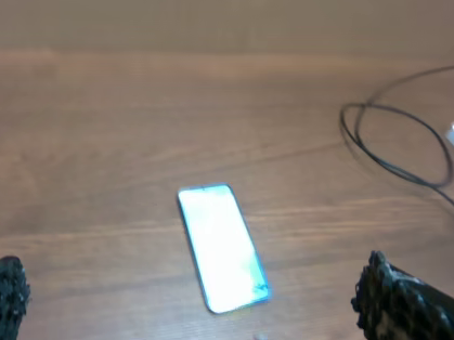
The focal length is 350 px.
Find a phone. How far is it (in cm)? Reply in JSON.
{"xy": [225, 258], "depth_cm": 42.3}
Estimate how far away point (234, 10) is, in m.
0.655
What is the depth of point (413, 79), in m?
0.765
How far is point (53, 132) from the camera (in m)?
0.509
